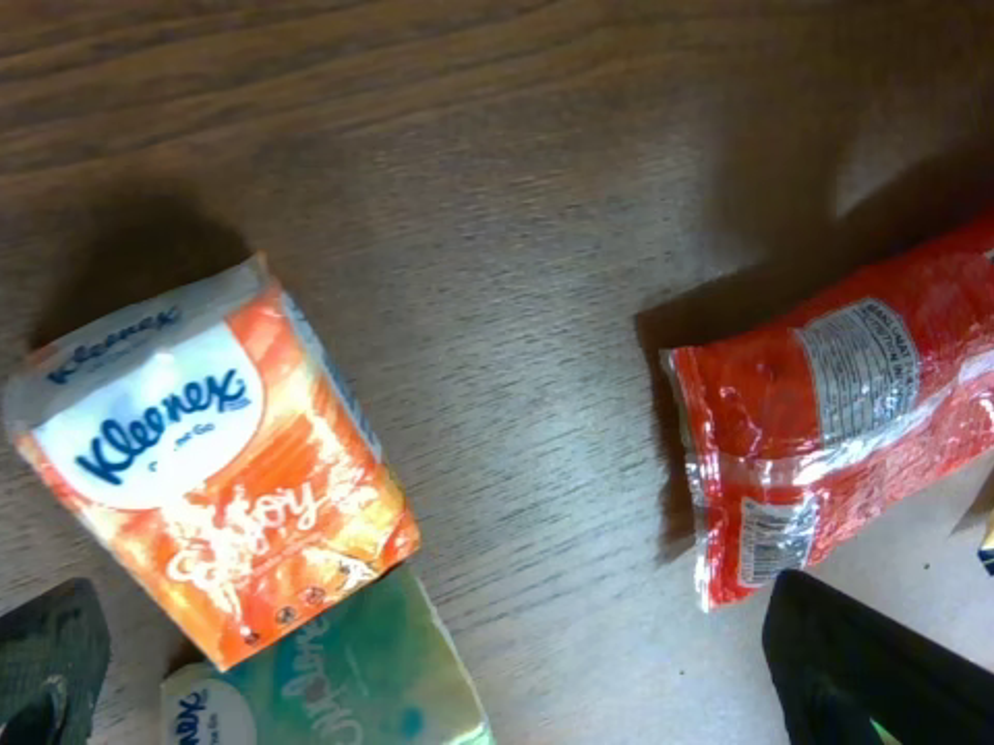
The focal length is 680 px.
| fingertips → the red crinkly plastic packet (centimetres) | 15 |
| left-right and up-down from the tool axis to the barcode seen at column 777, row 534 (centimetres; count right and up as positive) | 11, -7 |
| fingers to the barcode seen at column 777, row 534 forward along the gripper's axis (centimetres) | 10 |
